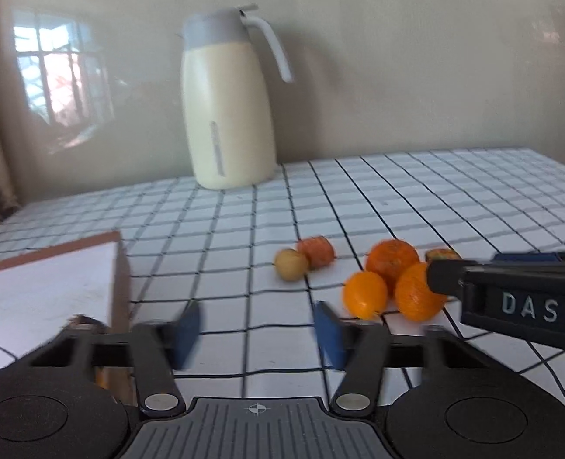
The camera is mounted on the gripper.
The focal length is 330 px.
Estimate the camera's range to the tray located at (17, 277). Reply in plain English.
The z-distance from the camera to the tray located at (17, 277) is 0.245 m.
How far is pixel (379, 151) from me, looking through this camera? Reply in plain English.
The distance between the lens and pixel (379, 151) is 0.612 m.
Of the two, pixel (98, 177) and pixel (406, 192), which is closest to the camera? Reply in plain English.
Of pixel (98, 177) and pixel (406, 192), the shallower in depth is pixel (406, 192).
